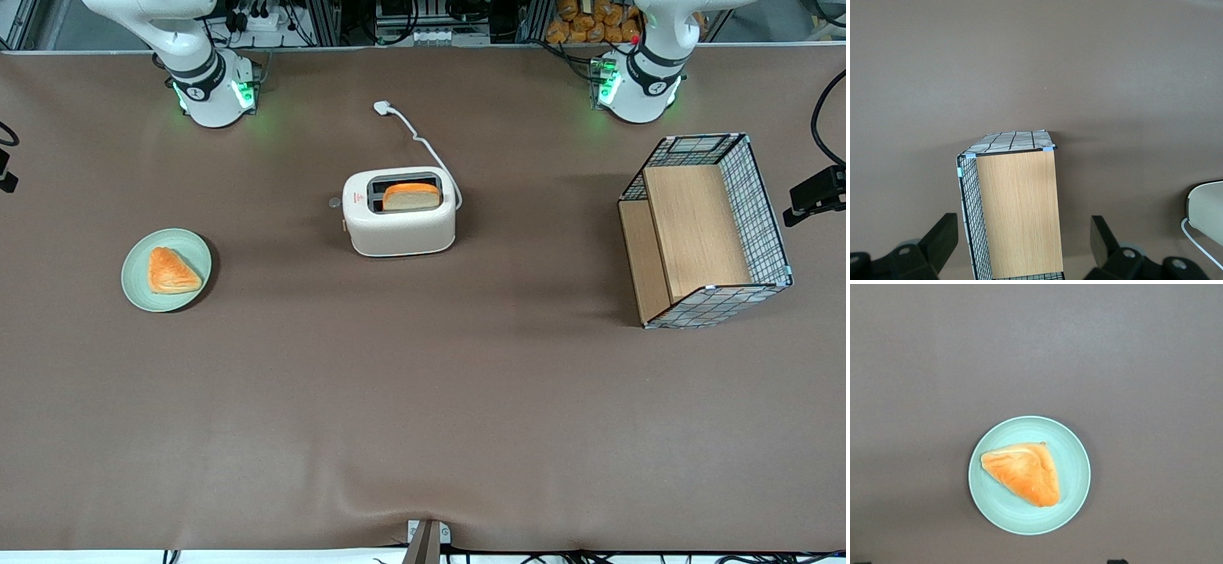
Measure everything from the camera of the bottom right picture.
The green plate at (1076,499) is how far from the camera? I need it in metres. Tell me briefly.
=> The distance between the lens and the green plate at (1076,499) is 0.659 metres.
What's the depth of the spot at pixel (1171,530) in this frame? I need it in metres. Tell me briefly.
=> Measured from the camera, the spot at pixel (1171,530) is 0.691 metres away.
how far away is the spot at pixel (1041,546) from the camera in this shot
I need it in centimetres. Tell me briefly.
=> The camera sees the spot at pixel (1041,546) at a depth of 67.7 centimetres.
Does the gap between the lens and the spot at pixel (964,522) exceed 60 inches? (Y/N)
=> N
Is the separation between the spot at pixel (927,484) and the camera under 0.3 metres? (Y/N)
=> N
